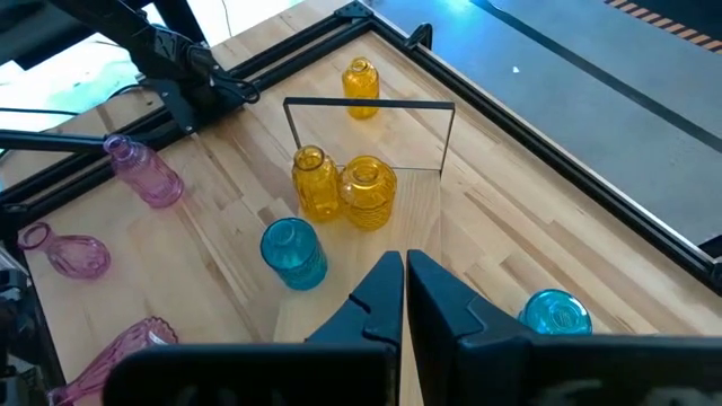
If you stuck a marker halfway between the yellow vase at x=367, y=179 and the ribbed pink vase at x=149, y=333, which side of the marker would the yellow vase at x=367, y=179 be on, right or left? right
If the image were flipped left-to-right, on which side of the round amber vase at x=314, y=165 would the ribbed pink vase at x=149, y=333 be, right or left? right
